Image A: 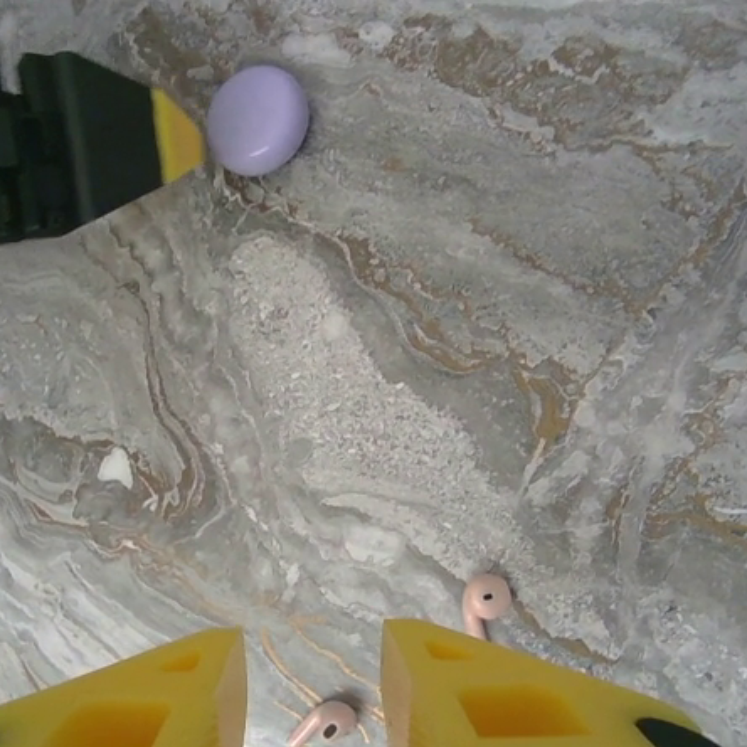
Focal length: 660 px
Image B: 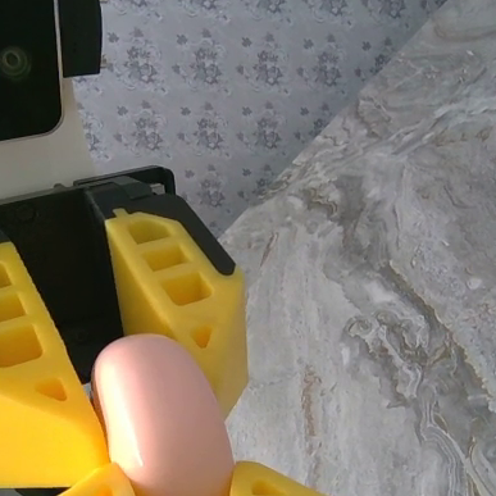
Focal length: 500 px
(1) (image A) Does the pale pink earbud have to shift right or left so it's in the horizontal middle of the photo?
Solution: left
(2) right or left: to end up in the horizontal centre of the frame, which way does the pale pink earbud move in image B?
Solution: right
